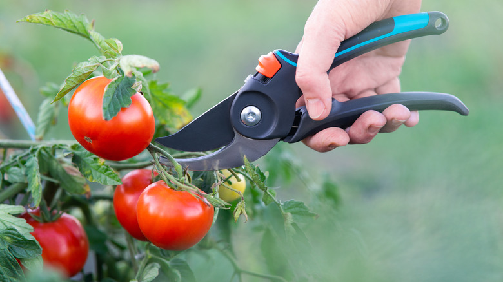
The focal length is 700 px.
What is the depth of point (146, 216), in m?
0.423
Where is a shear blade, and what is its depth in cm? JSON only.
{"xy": [229, 154], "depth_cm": 46.3}
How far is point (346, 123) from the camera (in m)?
0.505
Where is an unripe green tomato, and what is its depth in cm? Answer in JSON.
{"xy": [233, 185], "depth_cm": 50.5}
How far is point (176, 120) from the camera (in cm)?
50.5
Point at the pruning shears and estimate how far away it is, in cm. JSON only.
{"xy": [280, 96], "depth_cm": 48.5}
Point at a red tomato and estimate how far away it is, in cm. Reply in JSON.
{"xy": [113, 130], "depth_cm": 40.9}
